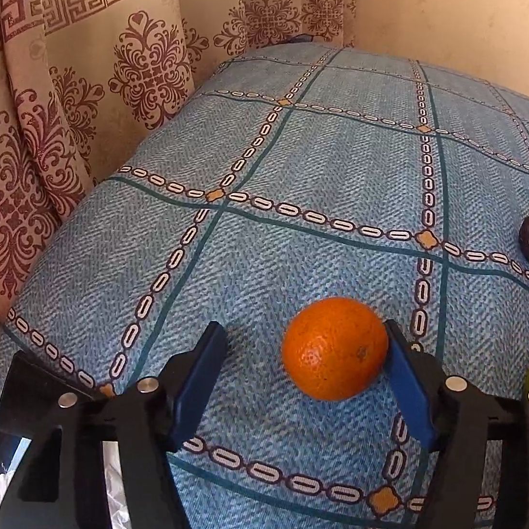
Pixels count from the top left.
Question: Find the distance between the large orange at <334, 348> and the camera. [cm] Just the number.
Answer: 9

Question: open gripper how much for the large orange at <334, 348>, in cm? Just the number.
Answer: 4

